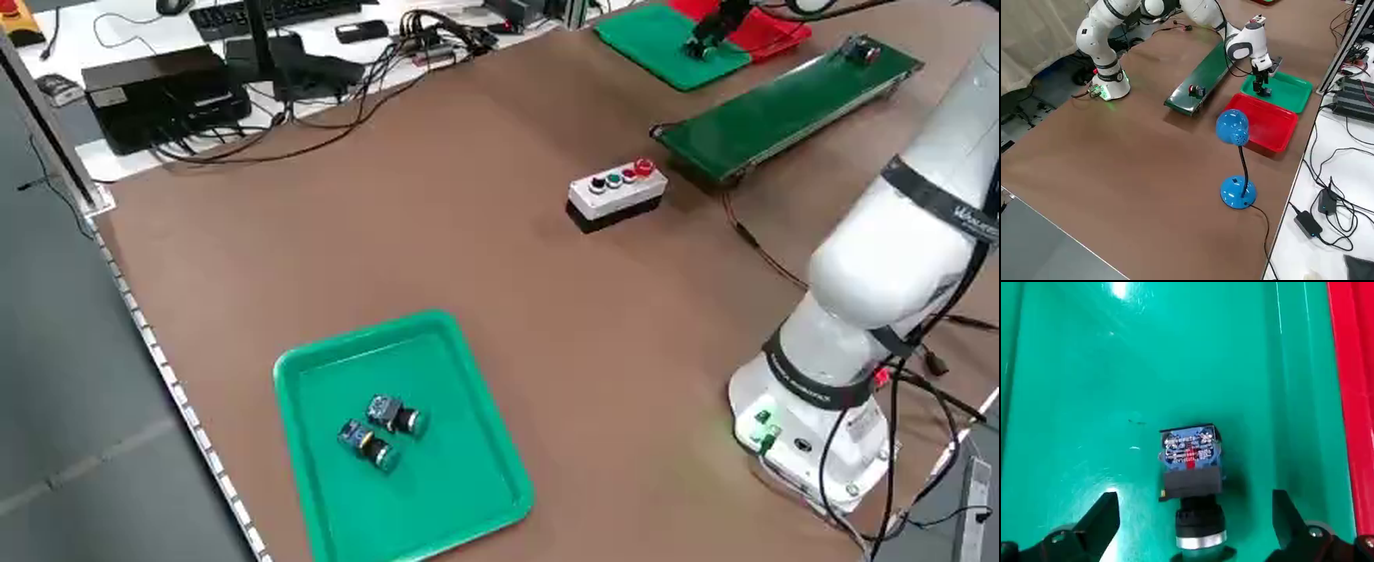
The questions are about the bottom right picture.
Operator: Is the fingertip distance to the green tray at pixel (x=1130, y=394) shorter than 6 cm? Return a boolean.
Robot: false
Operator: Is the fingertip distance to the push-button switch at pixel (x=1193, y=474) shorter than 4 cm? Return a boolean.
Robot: true
